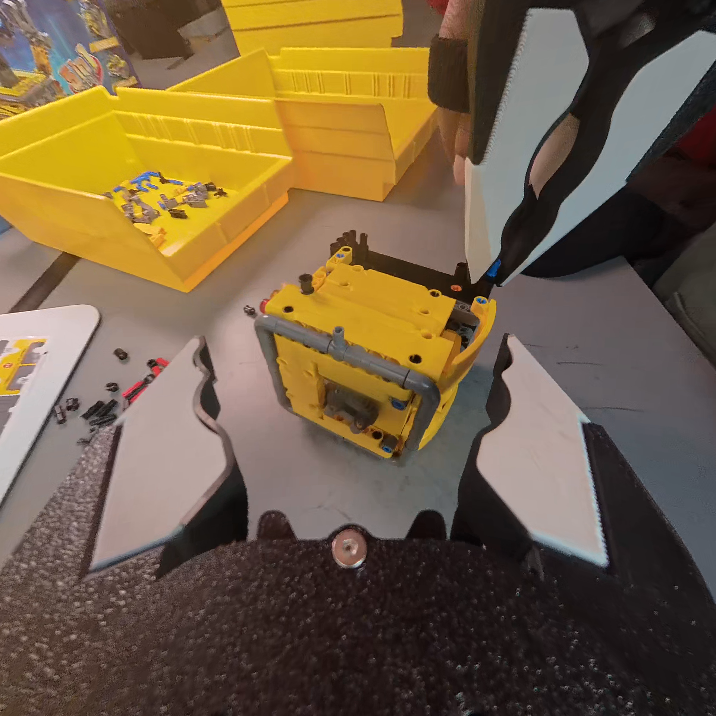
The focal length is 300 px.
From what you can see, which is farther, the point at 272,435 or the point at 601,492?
the point at 272,435

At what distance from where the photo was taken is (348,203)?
1.259 ft

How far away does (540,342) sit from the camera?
240mm

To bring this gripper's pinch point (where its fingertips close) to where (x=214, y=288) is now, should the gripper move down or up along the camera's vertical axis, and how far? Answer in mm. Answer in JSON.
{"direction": "up", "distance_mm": 56}

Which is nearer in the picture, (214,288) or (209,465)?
(209,465)

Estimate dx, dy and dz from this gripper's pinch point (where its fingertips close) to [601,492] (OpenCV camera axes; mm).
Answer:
(53, 44, -87)

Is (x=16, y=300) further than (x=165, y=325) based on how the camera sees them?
Yes

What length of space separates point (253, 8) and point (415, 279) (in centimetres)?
63.6

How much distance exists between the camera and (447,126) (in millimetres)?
146

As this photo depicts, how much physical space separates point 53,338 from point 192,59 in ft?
2.358

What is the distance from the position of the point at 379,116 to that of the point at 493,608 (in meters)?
0.372

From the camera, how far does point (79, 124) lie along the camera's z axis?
15.11 inches

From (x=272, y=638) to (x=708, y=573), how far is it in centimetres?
23.0

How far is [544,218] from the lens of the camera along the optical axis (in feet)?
0.456

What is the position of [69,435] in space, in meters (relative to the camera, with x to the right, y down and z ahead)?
(-0.210, 0.057, 0.219)

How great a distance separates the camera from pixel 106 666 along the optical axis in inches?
1.56

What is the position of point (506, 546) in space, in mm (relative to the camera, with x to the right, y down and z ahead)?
(32, 40, 64)

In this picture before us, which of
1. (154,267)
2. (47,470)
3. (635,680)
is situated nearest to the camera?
(635,680)

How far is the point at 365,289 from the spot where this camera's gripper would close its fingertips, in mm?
23

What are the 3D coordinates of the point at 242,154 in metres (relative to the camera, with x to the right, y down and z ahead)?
(-0.141, -0.249, 0.368)

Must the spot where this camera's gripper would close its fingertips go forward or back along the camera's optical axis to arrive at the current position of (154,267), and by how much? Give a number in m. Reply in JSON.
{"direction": "forward", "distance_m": 0.122}

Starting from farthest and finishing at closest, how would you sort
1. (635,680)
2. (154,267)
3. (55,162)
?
(55,162), (154,267), (635,680)

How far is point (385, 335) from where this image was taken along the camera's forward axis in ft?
0.441

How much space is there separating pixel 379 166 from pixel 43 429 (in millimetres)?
390

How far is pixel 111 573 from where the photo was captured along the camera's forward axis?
52 millimetres

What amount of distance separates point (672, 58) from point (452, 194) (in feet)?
0.997

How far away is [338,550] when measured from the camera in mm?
52
